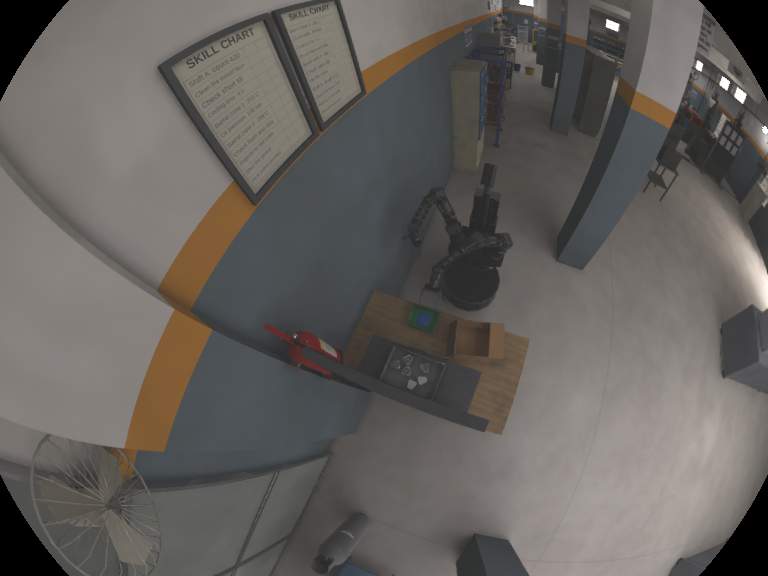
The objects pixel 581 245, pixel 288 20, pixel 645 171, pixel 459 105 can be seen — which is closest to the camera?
pixel 288 20

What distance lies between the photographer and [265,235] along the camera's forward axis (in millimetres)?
916

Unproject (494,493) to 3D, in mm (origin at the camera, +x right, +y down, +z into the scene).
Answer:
(1026, 1907, 1695)

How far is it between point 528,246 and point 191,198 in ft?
10.582

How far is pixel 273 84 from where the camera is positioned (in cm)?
65.5

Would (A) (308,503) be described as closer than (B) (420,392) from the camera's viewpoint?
No

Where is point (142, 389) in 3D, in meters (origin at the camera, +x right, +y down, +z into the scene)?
(-0.618, 0.260, 0.413)

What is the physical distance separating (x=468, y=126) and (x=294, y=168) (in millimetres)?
2957

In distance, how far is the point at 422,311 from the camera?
6.093 ft

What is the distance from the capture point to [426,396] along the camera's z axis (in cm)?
125.2

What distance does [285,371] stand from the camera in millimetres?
1009

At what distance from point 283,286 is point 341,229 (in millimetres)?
491

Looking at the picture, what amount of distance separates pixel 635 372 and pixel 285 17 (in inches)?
155.97

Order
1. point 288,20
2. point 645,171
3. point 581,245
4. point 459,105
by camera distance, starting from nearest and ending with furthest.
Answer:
point 288,20, point 645,171, point 581,245, point 459,105

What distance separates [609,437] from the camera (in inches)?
62.95

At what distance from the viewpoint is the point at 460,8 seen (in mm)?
1923

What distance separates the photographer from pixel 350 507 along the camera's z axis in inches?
73.35

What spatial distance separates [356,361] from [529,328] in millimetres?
1807

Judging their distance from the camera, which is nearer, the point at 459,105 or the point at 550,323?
the point at 550,323

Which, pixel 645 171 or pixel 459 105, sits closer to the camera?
pixel 645 171

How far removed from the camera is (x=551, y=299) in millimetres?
2437

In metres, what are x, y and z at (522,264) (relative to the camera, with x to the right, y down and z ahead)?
(1.616, -0.274, 2.698)

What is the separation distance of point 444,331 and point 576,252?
1.966 m
